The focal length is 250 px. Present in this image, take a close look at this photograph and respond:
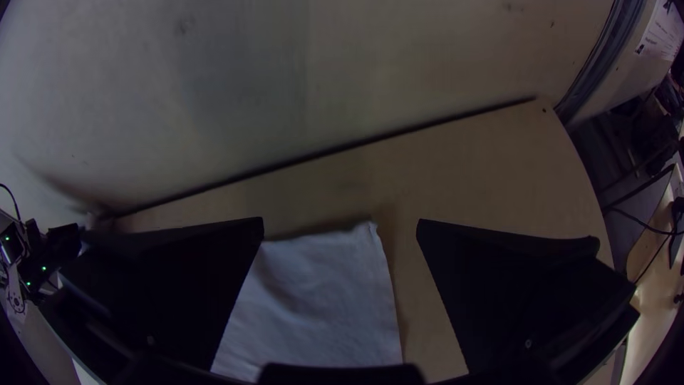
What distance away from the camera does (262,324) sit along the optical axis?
198 mm

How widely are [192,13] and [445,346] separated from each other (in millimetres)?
332

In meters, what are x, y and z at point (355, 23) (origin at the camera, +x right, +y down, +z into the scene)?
(0.011, -0.098, 0.152)

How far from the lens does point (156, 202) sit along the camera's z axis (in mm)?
294

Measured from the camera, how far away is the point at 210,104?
186mm

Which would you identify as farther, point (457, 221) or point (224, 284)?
point (457, 221)

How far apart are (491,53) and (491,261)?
221mm

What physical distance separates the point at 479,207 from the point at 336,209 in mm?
146

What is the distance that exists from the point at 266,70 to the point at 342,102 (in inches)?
3.07

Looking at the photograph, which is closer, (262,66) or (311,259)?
(262,66)

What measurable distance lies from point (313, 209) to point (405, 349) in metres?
0.168

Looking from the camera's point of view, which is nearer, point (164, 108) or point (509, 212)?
point (164, 108)

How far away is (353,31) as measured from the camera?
159mm

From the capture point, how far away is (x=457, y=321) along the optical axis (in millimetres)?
68

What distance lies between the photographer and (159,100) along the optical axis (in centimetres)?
16.3

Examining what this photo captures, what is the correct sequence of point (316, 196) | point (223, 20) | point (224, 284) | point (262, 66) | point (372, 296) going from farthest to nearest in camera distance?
point (316, 196)
point (372, 296)
point (262, 66)
point (223, 20)
point (224, 284)

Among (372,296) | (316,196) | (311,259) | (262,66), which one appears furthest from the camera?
(316,196)

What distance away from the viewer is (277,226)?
0.792 ft

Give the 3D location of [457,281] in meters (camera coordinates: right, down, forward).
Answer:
(0.041, 0.041, 0.071)

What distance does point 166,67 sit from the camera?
0.139 m

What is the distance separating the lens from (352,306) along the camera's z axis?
0.196 meters

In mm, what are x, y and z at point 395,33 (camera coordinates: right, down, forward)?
(41, -99, 165)

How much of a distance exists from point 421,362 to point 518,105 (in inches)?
12.75
